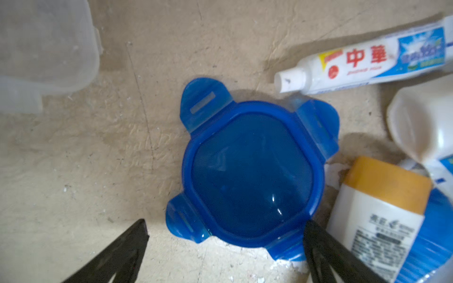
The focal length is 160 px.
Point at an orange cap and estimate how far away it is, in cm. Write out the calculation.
Pixel: (382, 196)
Edges: (382, 200), (395, 165)
Size in pixels = √((395 - 382)² + (200 - 165)²) = 37 px
Actual size ≈ 1.9 cm
Distance = focal length × actual size / size in pixels = 160 × 1.9 / 37 = 8.2 cm
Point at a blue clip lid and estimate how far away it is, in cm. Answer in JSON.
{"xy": [252, 176], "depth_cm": 10.0}
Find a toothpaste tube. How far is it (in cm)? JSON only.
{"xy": [368, 64], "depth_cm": 8.4}
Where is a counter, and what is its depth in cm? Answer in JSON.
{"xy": [97, 159], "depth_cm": 11.2}
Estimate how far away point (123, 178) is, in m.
0.11
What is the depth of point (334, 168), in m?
0.10
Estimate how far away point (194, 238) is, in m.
0.10
